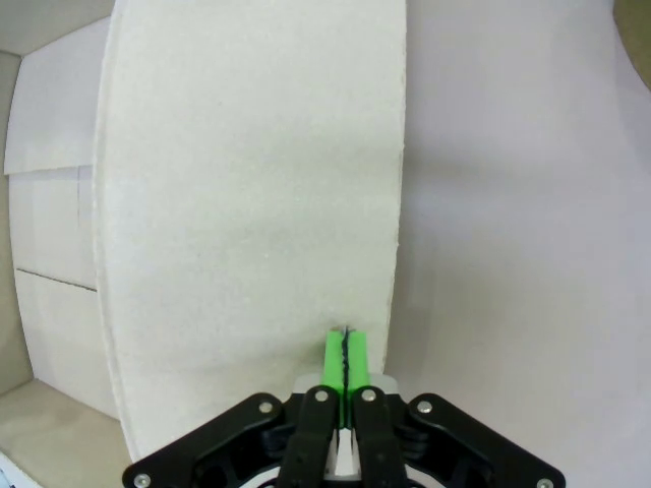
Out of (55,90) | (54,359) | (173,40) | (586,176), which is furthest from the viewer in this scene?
(54,359)

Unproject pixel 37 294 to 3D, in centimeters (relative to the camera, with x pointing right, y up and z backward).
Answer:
(-27.4, -3.9, -26.6)

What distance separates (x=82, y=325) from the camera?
256 mm

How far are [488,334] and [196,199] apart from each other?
170 mm

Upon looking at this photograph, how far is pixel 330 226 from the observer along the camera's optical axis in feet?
0.423

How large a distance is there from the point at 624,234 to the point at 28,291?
1.581ft

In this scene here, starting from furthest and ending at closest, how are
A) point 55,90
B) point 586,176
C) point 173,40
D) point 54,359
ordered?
point 54,359, point 55,90, point 586,176, point 173,40

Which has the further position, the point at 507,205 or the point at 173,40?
the point at 507,205

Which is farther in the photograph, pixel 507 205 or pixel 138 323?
pixel 507 205

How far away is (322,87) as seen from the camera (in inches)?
4.69

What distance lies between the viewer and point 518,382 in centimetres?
19.3

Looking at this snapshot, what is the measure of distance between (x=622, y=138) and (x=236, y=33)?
213mm

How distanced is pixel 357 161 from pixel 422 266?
0.090 m

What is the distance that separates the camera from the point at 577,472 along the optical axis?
19.1 cm

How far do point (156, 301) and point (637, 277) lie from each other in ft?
0.855

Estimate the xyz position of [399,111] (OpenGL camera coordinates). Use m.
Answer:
(0.027, 0.052, -0.124)

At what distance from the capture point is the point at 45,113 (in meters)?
0.230

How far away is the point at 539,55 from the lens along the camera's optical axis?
0.524 feet

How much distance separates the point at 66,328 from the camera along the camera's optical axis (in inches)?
10.32

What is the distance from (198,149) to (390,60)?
0.251 ft

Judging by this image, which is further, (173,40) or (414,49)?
(414,49)

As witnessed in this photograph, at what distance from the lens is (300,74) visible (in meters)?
0.117

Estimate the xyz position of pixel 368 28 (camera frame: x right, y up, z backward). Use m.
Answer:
(0.016, 0.084, -0.117)
